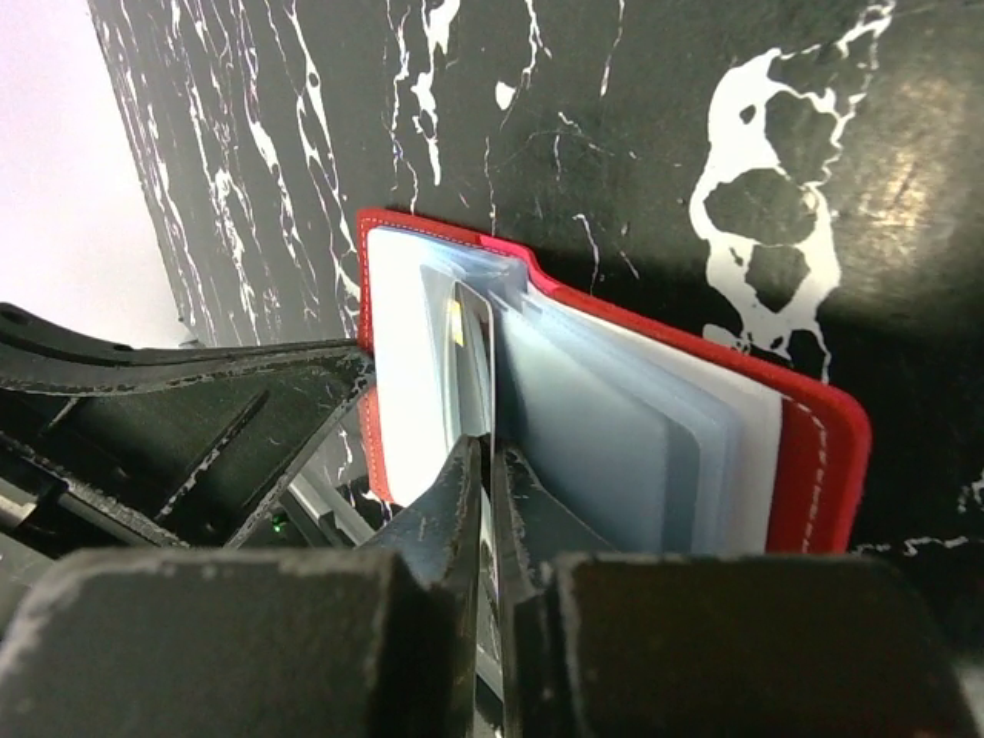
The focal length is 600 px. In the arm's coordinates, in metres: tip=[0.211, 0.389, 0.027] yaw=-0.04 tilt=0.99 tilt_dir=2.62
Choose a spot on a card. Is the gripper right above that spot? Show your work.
Card: at (469, 346)
Spot straight below the gripper: (537, 434)
Error right in the picture ≈ -0.018 m
Error up in the picture ≈ 0.021 m
Picture right, in the arm's axes = (cos(yaw), sin(yaw)) = (cos(-0.04), sin(-0.04)) = (0.999, -0.040)
Picture up, in the arm's axes = (-sin(yaw), cos(yaw)) = (0.040, 0.999)
Move = error right · picture right + error up · picture up = -0.018 · (0.999, -0.040) + 0.021 · (0.040, 0.999) = (-0.017, 0.022) m
New position = tip + move = (0.211, 0.389) + (-0.017, 0.022) = (0.194, 0.411) m
Length of the move = √((-0.017)² + 0.022²) = 0.028 m
Lined up (within 0.02 m)? 0.028 ≥ 0.02, so no
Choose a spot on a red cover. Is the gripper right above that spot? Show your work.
Red cover: at (815, 463)
Spot straight below the gripper: (537, 434)
Error right in the picture ≈ 0.069 m
Error up in the picture ≈ 0.032 m (as if seen from straight overhead; perspective puts the point's pixel below the landing spot)
Picture right, in the arm's axes = (cos(yaw), sin(yaw)) = (cos(-0.04), sin(-0.04)) = (0.999, -0.040)
Picture up, in the arm's axes = (-sin(yaw), cos(yaw)) = (0.040, 0.999)
Move = error right · picture right + error up · picture up = 0.069 · (0.999, -0.040) + 0.032 · (0.040, 0.999) = (0.070, 0.029) m
New position = tip + move = (0.211, 0.389) + (0.070, 0.029) = (0.281, 0.418) m
Length of the move = √(0.070² + 0.029²) = 0.076 m
Lined up (within 0.02 m)? 0.076 ≥ 0.02, so no
